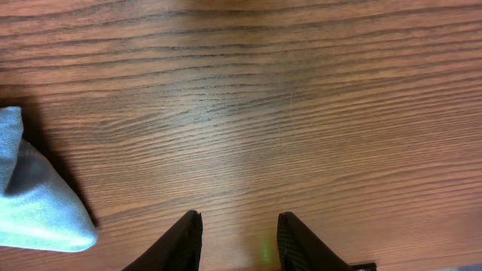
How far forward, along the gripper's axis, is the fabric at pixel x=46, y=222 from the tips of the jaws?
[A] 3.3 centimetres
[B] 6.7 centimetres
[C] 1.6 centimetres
[B] 6.7 centimetres
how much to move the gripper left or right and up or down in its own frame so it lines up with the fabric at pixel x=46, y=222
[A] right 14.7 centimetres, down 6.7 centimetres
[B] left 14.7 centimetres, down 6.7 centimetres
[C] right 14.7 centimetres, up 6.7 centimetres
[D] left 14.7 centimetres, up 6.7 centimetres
[B] left 14.7 centimetres, down 6.7 centimetres
